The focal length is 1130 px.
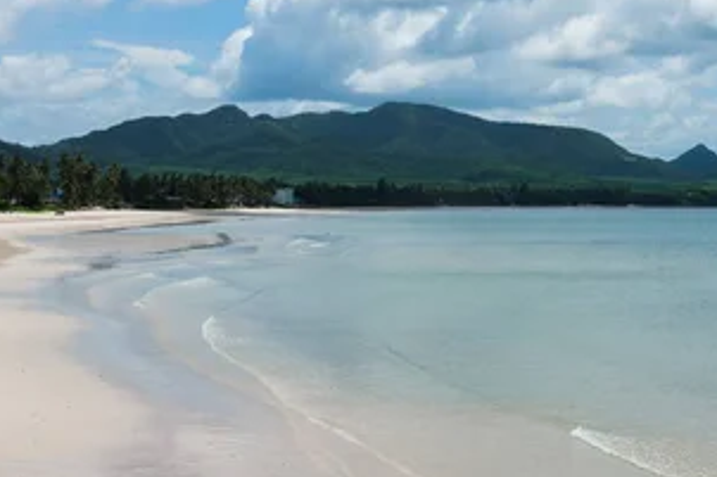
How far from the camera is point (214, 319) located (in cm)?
3537

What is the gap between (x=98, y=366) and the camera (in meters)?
23.8

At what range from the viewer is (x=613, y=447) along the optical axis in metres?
17.0

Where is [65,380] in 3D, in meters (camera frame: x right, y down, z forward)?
(-5.43, 2.64, 21.48)

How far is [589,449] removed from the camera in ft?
55.1

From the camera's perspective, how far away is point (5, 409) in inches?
708

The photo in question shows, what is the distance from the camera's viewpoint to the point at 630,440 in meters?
17.7

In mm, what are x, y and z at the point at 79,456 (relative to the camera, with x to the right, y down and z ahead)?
(-3593, 2817, 14964)

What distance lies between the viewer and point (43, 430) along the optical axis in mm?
16533

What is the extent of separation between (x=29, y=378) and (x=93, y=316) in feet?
41.9

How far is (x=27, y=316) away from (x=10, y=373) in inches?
446

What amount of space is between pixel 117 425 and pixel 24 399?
8.41 feet

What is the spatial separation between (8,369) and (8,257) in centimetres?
4263

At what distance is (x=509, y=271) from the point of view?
211 ft

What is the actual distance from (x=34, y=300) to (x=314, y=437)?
23563 millimetres

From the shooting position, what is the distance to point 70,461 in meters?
14.6

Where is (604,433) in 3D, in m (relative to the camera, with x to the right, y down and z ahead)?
(3.96, 3.13, 18.18)

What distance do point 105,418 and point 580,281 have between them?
4267cm
